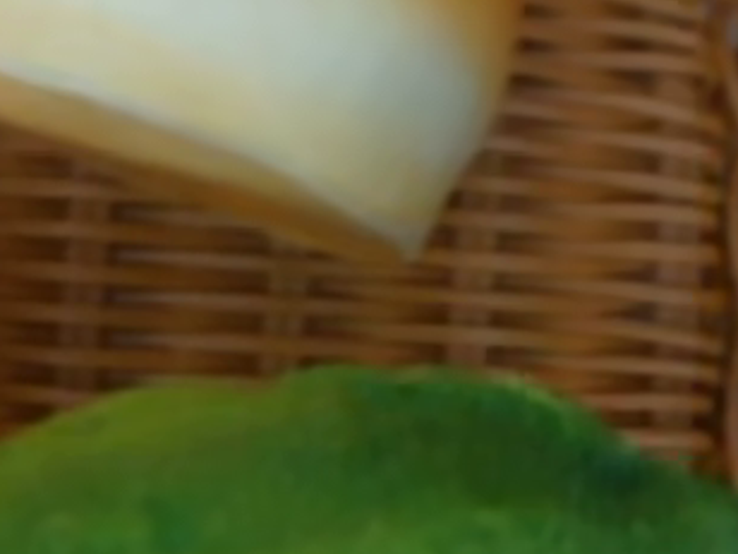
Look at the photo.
Input: Is the point at (571, 293) nearer than 8.6 centimeters to the camera or not?
Output: No.
Input: Is the point at (152, 17) nearer than 5 centimeters to the camera or not?
Output: No.
Input: Is the point at (588, 207) nearer than 10 centimeters to the camera or not?
Output: No.
Input: Is the point at (566, 300) nearer than 46 centimeters to the camera or not?
Output: Yes.
Input: Is the point at (485, 336) nearer than 14 centimeters to the camera or not?
Output: No.
Input: Is the point at (27, 142) nearer than 7.7 centimeters to the camera or not?
Output: No.
Input: how far the point at (571, 293) from the point at (597, 70)
Give it in centimeters.
Output: 3
